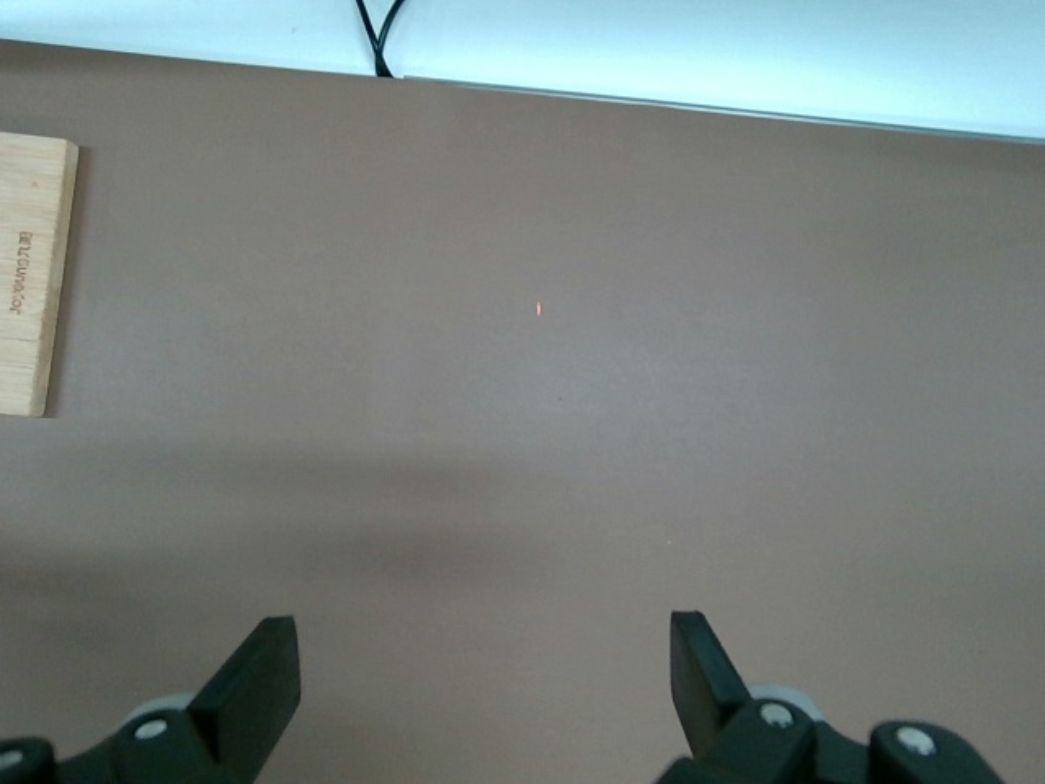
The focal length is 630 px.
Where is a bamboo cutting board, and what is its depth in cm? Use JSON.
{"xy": [38, 167], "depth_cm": 53.9}
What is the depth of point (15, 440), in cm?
54.3
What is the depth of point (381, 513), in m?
0.548
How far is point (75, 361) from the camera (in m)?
0.546
